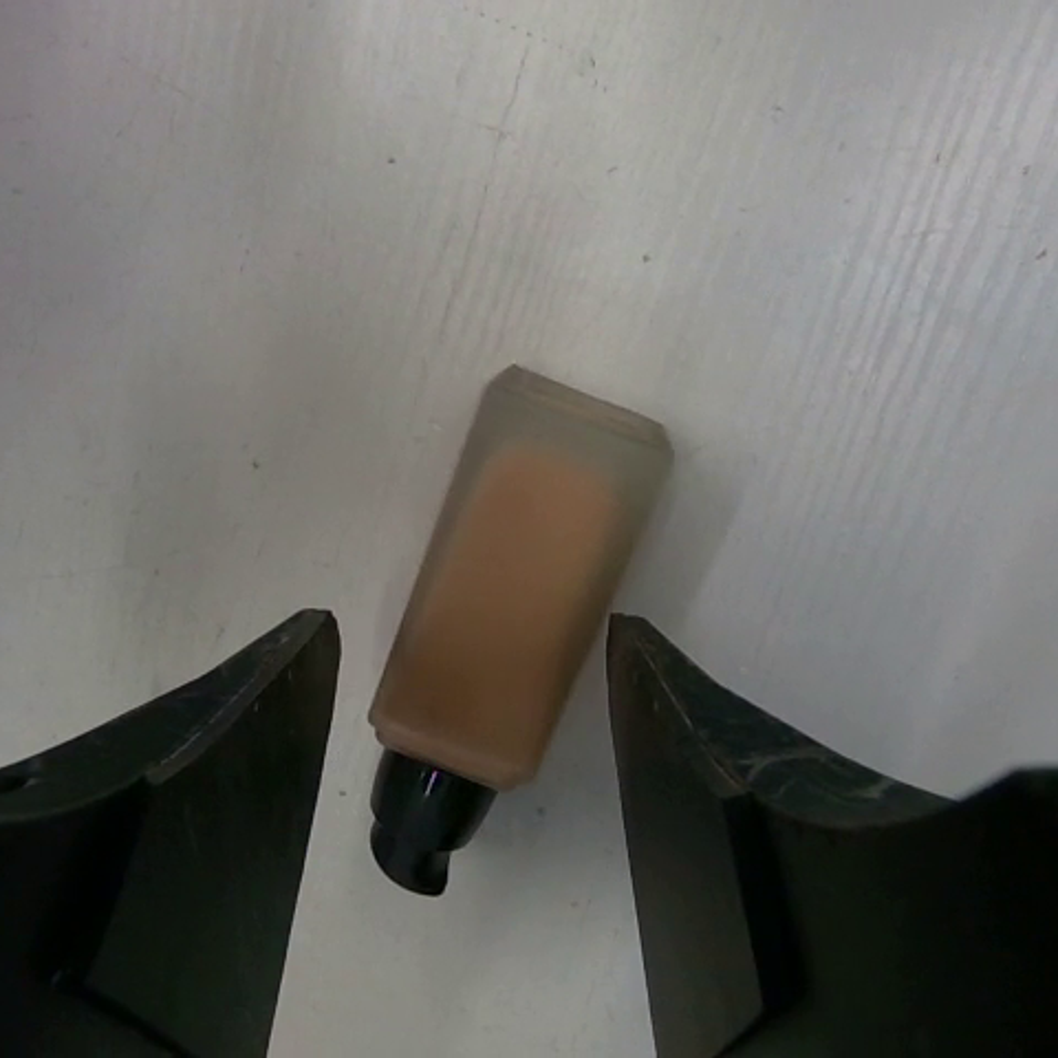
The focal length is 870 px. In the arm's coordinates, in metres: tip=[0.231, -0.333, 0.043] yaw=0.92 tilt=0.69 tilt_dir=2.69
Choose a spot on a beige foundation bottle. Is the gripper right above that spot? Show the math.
Beige foundation bottle: pixel (516, 585)
Going straight down, the gripper lands at: (468, 634)
Error right in the image ~ 0.009 m
Error up in the image ~ 0.010 m
Image right, in the arm's axes = (cos(yaw), sin(yaw)) = (cos(0.92), sin(0.92)) = (0.606, 0.796)
Image up, in the arm's axes = (-sin(yaw), cos(yaw)) = (-0.796, 0.606)
Move = error right * image right + error up * image up = 0.009 * (0.606, 0.796) + 0.010 * (-0.796, 0.606) = (-0.003, 0.013) m
New position = tip + move = (0.231, -0.333) + (-0.003, 0.013) = (0.228, -0.320) m
Distance to move = sqrt((-0.003)**2 + 0.013**2) = 0.013 m
Lined up (within 0.02 m)? 0.013 < 0.02, so yes
